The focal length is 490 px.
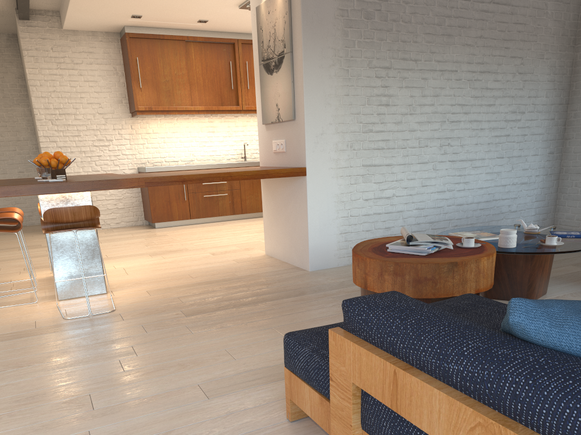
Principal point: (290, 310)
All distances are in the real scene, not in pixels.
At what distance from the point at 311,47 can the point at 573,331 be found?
3.70 metres

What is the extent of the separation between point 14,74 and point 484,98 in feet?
24.1

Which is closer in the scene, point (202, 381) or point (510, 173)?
point (202, 381)

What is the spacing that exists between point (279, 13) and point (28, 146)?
6.11 m

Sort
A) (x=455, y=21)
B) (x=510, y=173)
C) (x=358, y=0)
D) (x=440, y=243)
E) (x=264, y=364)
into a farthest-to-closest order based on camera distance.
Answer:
(x=510, y=173) → (x=455, y=21) → (x=358, y=0) → (x=440, y=243) → (x=264, y=364)

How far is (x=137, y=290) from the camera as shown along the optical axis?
4.13 m

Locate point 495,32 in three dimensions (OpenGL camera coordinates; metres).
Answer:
(1.97, 2.68, -4.77)

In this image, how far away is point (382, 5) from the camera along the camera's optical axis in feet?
13.7

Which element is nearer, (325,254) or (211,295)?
(211,295)

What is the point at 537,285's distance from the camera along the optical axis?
335cm

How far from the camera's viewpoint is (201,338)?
2.99 meters

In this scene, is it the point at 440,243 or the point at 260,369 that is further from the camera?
the point at 440,243

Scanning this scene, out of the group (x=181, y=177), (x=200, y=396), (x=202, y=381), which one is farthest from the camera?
(x=181, y=177)

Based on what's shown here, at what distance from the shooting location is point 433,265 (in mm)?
2676

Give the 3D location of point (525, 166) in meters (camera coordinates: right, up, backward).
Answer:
(2.58, 1.57, -5.42)

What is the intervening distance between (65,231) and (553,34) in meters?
5.14

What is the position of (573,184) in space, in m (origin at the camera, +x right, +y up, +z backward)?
(3.20, 1.41, -5.60)

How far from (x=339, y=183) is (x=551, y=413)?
3776 millimetres

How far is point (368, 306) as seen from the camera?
1401 millimetres

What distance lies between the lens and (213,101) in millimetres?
7709

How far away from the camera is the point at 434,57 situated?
4537 mm

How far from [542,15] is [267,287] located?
158 inches

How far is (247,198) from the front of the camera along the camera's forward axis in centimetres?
813
